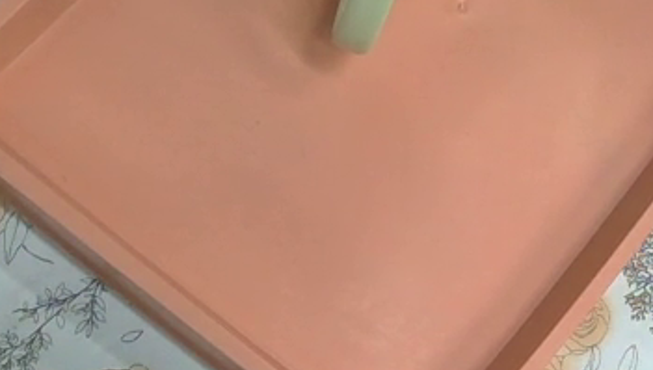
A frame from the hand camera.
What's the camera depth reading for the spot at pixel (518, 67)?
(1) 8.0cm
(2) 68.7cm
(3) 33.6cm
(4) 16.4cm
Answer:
3
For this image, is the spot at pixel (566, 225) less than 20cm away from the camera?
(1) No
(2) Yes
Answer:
1
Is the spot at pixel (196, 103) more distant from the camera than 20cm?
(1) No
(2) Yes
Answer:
2
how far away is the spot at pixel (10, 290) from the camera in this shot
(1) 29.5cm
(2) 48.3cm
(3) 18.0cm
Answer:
1
